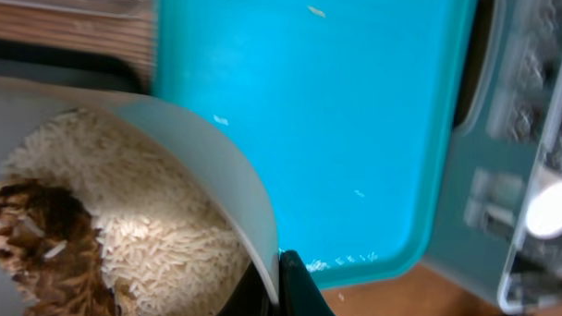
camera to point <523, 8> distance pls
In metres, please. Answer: 0.285 meters
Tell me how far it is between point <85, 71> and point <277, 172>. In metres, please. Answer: 0.172 meters
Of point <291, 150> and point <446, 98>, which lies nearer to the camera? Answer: Point <291, 150>
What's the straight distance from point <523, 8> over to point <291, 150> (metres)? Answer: 0.259 meters
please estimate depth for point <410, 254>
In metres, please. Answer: 0.364 meters
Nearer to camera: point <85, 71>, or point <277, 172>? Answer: Point <85, 71>
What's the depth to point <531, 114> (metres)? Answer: 0.275 meters
